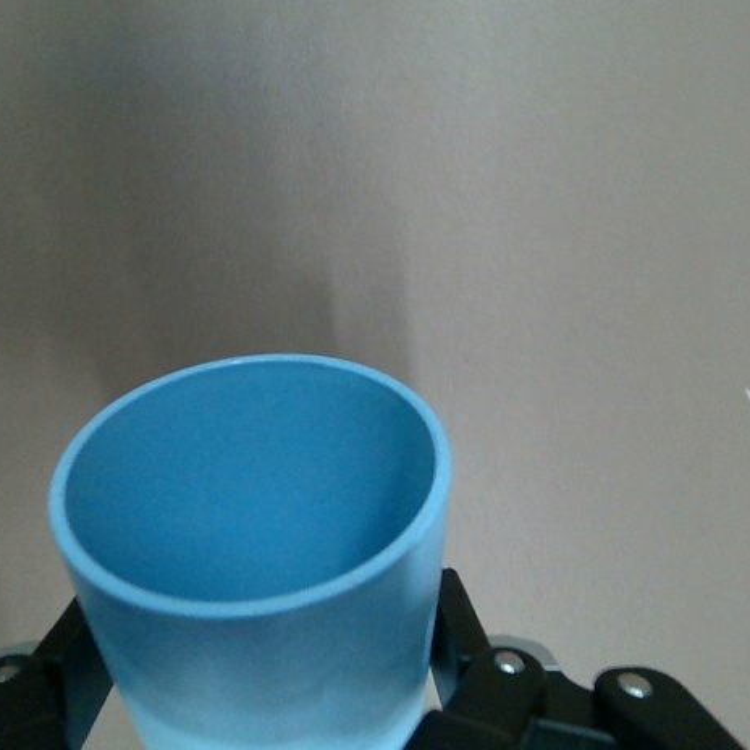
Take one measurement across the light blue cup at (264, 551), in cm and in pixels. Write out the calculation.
Physical size ≈ 6.8 cm
Edge pixels: (62, 551), (442, 551)
Apparent size = 442 - 62 = 380 px
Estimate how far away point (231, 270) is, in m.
0.208
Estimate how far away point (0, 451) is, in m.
0.208
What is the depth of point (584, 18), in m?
0.208
